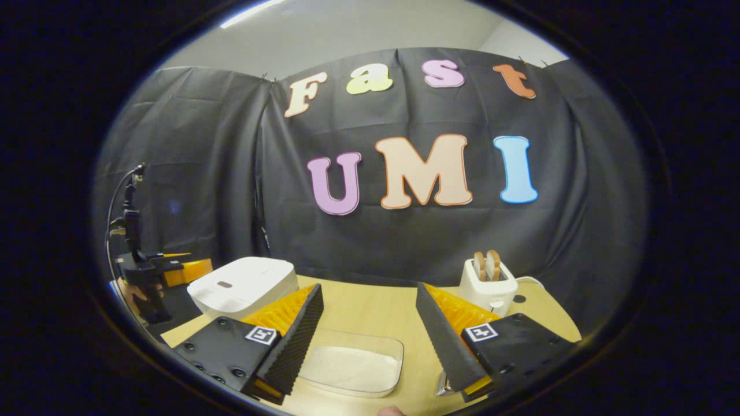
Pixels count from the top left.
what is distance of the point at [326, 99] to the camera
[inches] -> About 30 in.
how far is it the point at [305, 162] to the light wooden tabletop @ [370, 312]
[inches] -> About 30 in.
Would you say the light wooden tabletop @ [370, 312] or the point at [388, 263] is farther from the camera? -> The point at [388, 263].
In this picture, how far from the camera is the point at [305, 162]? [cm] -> About 83 cm.
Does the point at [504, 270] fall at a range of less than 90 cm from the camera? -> Yes.
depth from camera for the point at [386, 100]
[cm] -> About 69 cm.
